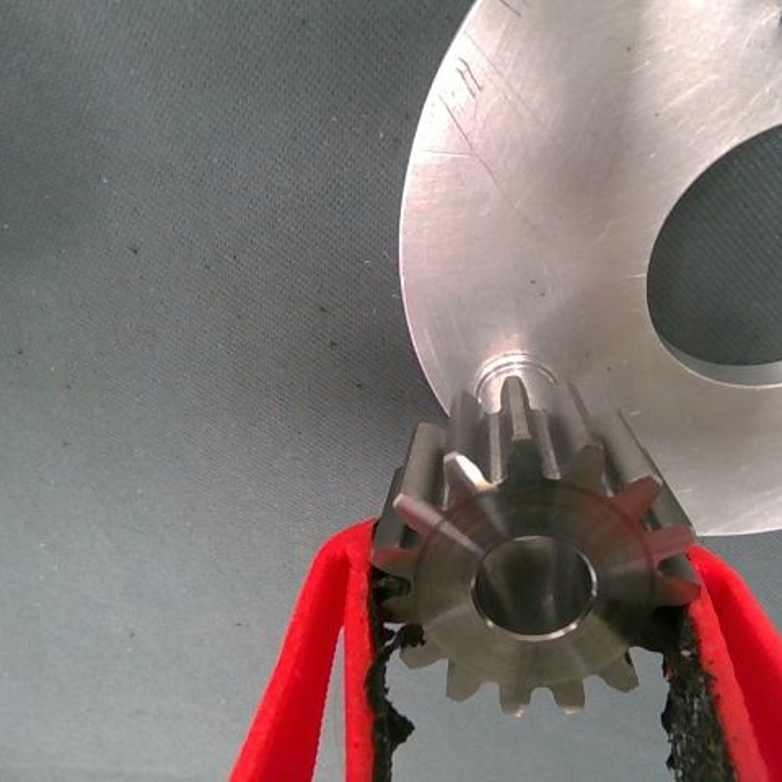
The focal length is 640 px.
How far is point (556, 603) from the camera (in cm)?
8.0
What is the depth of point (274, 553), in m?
0.169
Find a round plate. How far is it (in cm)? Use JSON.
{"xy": [572, 121], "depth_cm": 10.0}
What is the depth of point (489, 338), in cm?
11.9
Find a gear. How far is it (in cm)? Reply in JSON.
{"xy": [533, 533], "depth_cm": 7.6}
